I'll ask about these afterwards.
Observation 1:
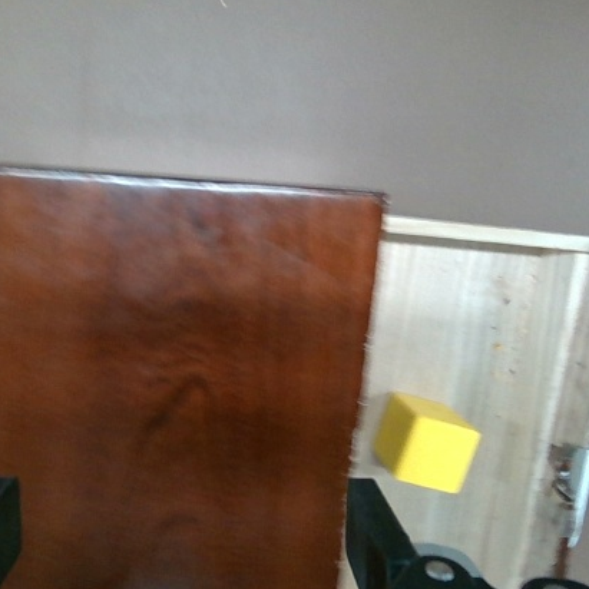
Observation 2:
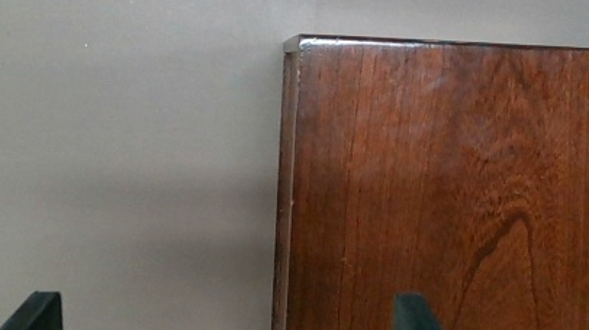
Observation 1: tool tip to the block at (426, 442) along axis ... 0.210 meters
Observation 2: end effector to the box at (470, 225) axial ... 0.215 meters
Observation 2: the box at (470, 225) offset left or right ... right 0.151 meters
